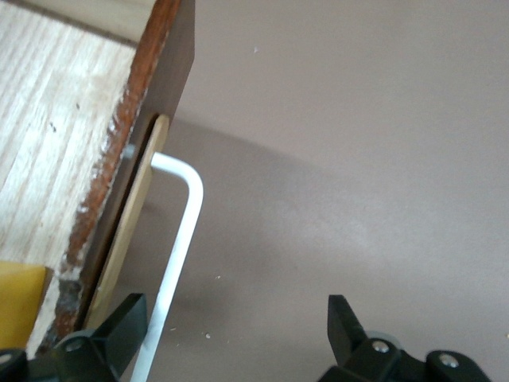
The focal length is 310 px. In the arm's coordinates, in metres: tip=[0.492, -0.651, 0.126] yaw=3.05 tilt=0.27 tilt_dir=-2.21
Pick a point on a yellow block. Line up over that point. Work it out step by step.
Yellow block: pixel (21, 280)
Going straight down, the gripper lands at: (227, 279)
Gap right in the picture ≈ -0.112 m
Gap up in the picture ≈ 0.020 m
Picture right, in the arm's axes = (cos(yaw), sin(yaw)) = (cos(3.05), sin(3.05)) = (-0.996, 0.091)
Picture up, in the arm's axes = (-sin(yaw), cos(yaw)) = (-0.091, -0.996)
Move = gap right · picture right + gap up · picture up = -0.112 · (-0.996, 0.091) + 0.020 · (-0.091, -0.996) = (0.110, -0.030) m
Goal = tip + move = (0.492, -0.651) + (0.110, -0.030) = (0.602, -0.681) m
Length of the move = √(0.110² + (-0.030)²) = 0.114 m
Already lined up (within 0.02 m)? 0.114 ≥ 0.02, so no
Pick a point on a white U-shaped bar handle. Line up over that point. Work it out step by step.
White U-shaped bar handle: pixel (161, 162)
Going straight down, the gripper lands at: (227, 279)
Gap right in the picture ≈ -0.037 m
Gap up in the picture ≈ 0.075 m
Picture right, in the arm's axes = (cos(yaw), sin(yaw)) = (cos(3.05), sin(3.05)) = (-0.996, 0.091)
Picture up, in the arm's axes = (-sin(yaw), cos(yaw)) = (-0.091, -0.996)
Move = gap right · picture right + gap up · picture up = -0.037 · (-0.996, 0.091) + 0.075 · (-0.091, -0.996) = (0.030, -0.078) m
Goal = tip + move = (0.492, -0.651) + (0.030, -0.078) = (0.522, -0.729) m
Length of the move = √(0.030² + (-0.078)²) = 0.084 m
Already lined up (within 0.02 m)? 0.084 ≥ 0.02, so no
